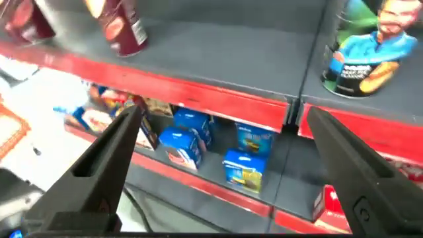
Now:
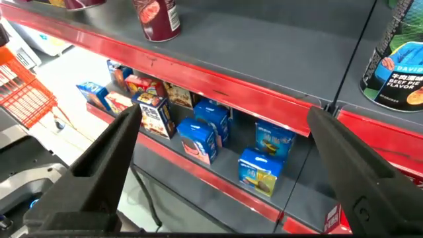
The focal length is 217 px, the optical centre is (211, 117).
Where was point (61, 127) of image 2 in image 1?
[39, 153]
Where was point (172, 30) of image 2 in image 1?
[139, 43]
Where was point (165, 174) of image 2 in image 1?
[155, 185]
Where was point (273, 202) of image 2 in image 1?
[263, 198]
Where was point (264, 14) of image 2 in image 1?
[228, 20]
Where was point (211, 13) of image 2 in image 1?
[177, 23]
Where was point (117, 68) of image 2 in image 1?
[92, 85]
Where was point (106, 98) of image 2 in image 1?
[83, 117]
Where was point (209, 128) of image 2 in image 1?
[190, 134]
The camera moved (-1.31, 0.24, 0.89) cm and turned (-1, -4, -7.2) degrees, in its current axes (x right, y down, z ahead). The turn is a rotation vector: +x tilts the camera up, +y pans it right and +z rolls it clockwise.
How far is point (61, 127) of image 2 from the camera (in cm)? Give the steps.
Match in image 1: (39, 153)
Lens distortion: small
Without the rotation = (39, 153) rotated by (1, 4, 7.2) degrees = (60, 128)
Disparity in x = 60 - 61 = -1 px, too small to triangulate
Depth ≈ 166.9 cm
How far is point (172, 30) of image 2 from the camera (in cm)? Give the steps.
Match in image 1: (139, 43)
Lens distortion: small
Without the rotation = (139, 43) rotated by (1, 4, 7.2) degrees = (165, 33)
Disparity in x = 165 - 172 = -7 px, too small to triangulate
Depth ≈ 36.1 cm
